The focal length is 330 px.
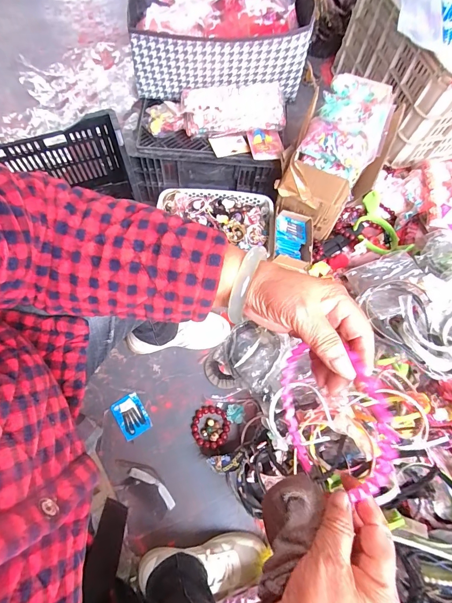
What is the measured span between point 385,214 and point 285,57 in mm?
493

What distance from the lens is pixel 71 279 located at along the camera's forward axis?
0.278 m

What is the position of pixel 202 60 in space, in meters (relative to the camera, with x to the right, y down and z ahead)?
(-0.053, -0.533, 0.697)

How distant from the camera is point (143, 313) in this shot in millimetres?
310

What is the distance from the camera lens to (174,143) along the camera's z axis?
801 millimetres

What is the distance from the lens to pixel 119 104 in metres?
0.944

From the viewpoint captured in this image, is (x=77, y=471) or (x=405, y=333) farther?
(x=405, y=333)

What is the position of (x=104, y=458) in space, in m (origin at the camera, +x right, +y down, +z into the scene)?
(-0.266, 0.340, 0.711)

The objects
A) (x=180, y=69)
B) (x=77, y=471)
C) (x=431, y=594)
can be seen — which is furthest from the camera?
(x=180, y=69)

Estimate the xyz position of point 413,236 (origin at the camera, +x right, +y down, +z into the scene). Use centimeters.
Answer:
(52.9, -18.6, 95.6)

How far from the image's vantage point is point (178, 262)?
275 mm

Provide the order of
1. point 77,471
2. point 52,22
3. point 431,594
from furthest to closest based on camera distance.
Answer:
point 52,22
point 431,594
point 77,471

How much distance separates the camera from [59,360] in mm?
345

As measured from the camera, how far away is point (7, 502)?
7.24 inches

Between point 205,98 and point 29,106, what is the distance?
69.3 centimetres

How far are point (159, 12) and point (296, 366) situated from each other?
862 millimetres

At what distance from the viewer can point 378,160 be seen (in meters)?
0.692

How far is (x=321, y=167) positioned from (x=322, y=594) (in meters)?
0.699

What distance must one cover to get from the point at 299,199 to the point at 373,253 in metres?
0.265

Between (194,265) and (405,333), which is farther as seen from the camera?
(405,333)

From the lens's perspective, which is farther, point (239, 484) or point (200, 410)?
point (200, 410)

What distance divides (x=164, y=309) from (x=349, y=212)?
80.5cm

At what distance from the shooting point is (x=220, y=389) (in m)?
0.773
